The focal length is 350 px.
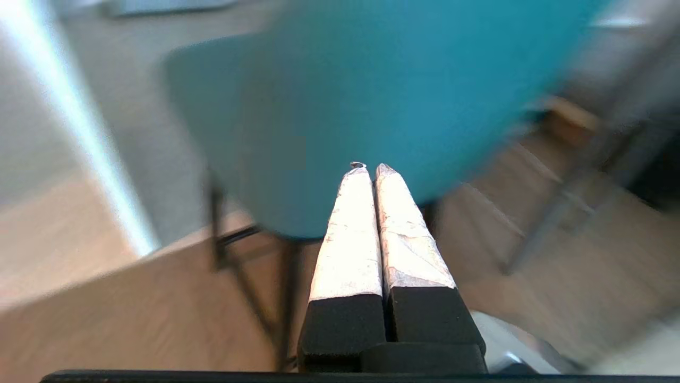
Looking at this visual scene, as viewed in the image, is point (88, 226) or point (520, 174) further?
point (520, 174)

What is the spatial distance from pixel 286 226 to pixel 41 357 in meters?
0.801

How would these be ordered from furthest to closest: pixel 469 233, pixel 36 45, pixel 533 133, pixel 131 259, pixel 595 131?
pixel 533 133, pixel 469 233, pixel 131 259, pixel 595 131, pixel 36 45

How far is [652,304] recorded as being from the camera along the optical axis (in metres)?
1.035

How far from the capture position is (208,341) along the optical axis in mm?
821

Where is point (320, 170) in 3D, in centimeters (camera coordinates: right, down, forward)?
(-1.9, -2.0, 29.4)

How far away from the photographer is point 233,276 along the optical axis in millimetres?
943

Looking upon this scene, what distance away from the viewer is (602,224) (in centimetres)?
124.6

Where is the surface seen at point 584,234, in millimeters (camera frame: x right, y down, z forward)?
(853, 143, 1200)

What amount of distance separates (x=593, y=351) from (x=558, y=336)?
0.094 metres

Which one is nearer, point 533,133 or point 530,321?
point 530,321

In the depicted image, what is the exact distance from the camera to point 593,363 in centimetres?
89.0

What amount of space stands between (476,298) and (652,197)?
3.115 ft

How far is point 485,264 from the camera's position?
1.074m

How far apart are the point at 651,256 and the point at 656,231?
0.482 ft

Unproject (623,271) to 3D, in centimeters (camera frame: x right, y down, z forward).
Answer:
(92.0, 25.1, 111.0)

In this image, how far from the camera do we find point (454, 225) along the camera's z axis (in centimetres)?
117.0

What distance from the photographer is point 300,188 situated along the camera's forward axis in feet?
1.019

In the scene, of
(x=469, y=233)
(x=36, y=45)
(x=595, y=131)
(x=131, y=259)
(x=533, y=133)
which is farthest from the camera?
(x=533, y=133)

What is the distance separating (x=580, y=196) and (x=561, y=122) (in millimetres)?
403

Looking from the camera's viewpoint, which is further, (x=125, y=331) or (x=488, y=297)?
(x=488, y=297)

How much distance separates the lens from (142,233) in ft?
2.885

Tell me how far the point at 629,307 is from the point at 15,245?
1.778 metres
